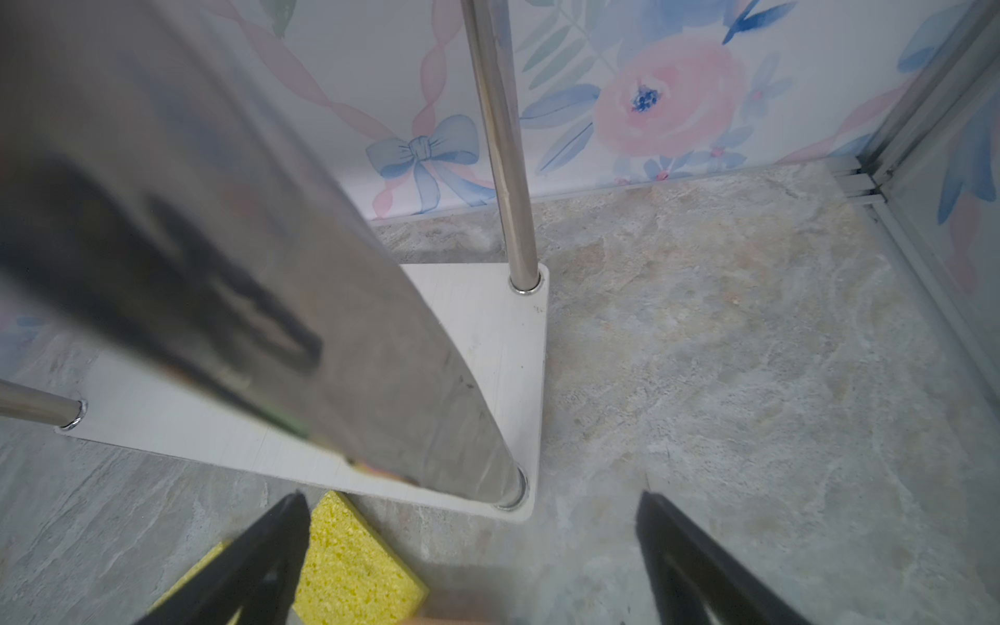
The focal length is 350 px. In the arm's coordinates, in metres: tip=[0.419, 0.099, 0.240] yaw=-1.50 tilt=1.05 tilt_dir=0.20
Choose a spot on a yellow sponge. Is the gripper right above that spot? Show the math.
Yellow sponge: pixel (347, 561)
Going straight down, the gripper lands at: (541, 540)
Error right in the picture ≈ -0.158 m
Error up in the picture ≈ -0.015 m
Picture right, in the arm's axes = (cos(yaw), sin(yaw)) = (cos(-1.50), sin(-1.50)) = (0.071, -0.997)
Picture up, in the arm's axes = (-sin(yaw), cos(yaw)) = (0.997, 0.071)
Move = error right × picture right + error up × picture up = -0.158 × (0.071, -0.997) + (-0.015) × (0.997, 0.071) = (-0.026, 0.156) m
New position = tip + move = (0.419, 0.099) + (-0.026, 0.156) = (0.393, 0.255) m
Length of the move = √((-0.026)² + 0.156²) = 0.158 m
Lined up (within 0.02 m)? 0.158 ≥ 0.02, so no
